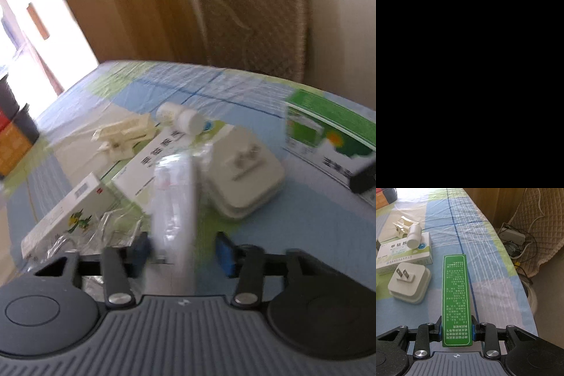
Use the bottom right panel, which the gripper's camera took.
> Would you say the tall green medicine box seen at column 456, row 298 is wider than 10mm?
Yes.
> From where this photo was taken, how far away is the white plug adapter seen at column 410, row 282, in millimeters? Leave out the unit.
175
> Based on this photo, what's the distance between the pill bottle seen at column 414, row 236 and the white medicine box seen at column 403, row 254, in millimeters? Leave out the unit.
41
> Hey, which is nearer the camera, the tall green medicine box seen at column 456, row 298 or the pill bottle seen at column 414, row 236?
tall green medicine box
